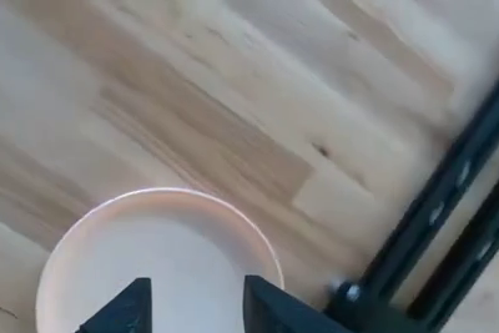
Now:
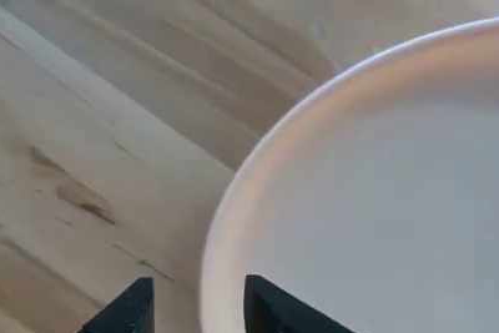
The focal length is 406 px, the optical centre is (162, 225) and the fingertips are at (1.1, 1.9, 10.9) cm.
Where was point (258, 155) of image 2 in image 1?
[62, 245]
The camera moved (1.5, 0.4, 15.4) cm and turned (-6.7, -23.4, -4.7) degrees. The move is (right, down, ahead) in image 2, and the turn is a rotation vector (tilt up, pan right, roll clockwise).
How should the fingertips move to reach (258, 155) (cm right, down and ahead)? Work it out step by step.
Same point in image 1: (62, 245)
Lens distortion: small
Without the rotation = (62, 245) rotated by (6.7, 23.4, 4.7) degrees = (231, 196)
Shift in y = 196 - 155 = 41 px
Pixels from centre = 196 - 225 = -29 px
Depth = (focal length * move down - pixels from centre * move ahead) / shift = (406 * 0.4 - (-29) * 15.4) / 41 = (162.4 - (-446.6)) / 41 = 609 / 41 = 14.9 cm
Right of the camera = (x - centre x) * depth / focal length = (258 - 162) * 14.9 / 406 = 3.5 cm
Down from the camera = (y - centre y) * depth / focal length = (155 - 225) * 14.9 / 406 = -2.6 cm
From the fingertips = (right, down, depth) - fingertips = (3.5, -2.6, 14.9) - (1.1, 1.9, 10.9) = (2.4, -4.5, 4.0) cm
Is that point where the fingertips would close? no
